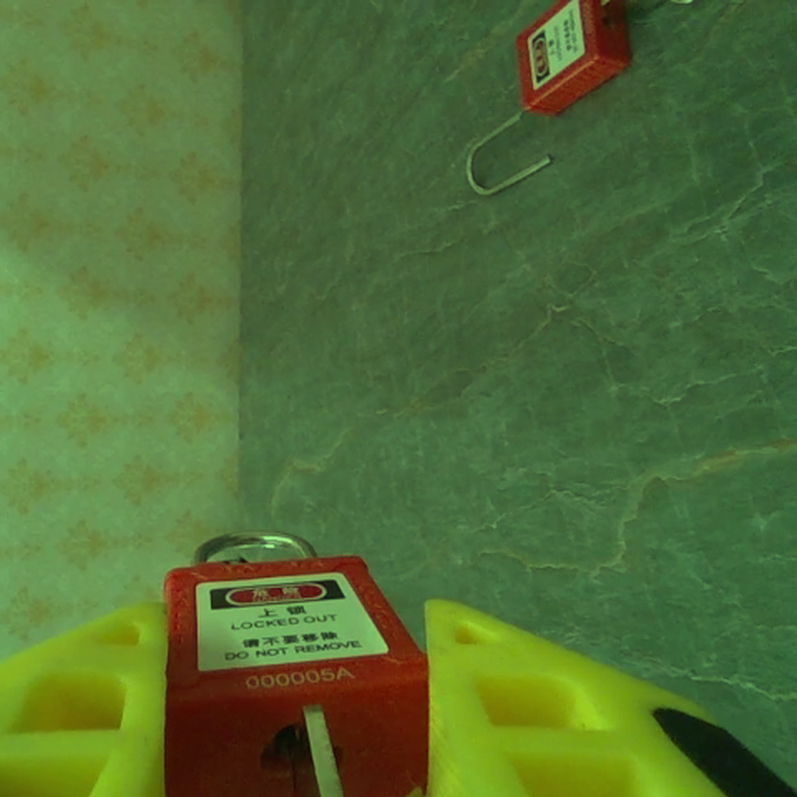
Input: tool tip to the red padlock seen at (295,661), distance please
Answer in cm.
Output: 0.7cm
